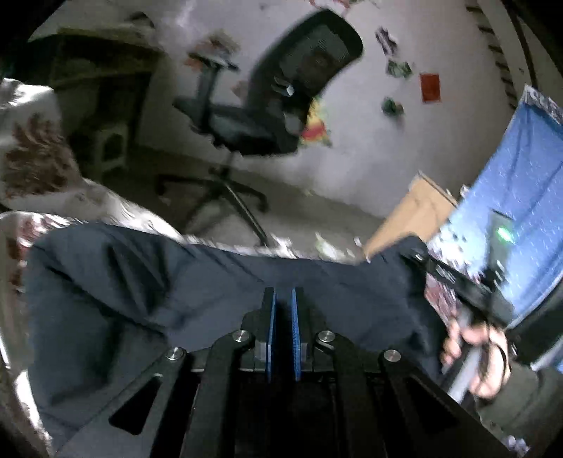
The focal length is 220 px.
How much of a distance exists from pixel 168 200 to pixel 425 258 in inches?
41.34

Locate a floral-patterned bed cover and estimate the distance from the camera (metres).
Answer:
(106,208), 0.277 metres

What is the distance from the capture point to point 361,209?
2.193 metres

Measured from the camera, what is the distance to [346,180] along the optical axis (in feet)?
6.211

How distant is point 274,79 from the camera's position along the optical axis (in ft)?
1.704

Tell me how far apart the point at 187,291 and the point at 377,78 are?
1.914 meters

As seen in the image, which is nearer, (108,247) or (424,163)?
(108,247)

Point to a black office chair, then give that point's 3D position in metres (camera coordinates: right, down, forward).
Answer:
(274, 106), at (-0.023, -0.412, 0.593)

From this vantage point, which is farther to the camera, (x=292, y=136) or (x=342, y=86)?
(x=342, y=86)

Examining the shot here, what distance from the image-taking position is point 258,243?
3.360 ft

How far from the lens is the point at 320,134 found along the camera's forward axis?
1535 mm

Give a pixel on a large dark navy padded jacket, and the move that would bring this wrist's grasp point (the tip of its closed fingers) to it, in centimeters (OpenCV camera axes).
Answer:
[148, 289], offset (-8.6, -0.1, -1.4)

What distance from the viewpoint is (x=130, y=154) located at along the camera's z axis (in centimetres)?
106.1

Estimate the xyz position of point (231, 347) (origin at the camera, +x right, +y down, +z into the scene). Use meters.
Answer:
(-0.019, 0.041, 0.070)

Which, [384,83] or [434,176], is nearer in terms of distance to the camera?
[384,83]

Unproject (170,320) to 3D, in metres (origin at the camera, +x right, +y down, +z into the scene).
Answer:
(-0.068, 0.051, 0.112)

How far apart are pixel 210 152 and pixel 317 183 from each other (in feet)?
3.092

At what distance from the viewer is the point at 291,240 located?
3.897ft

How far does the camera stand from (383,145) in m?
1.713

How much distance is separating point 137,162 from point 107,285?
51.46 inches
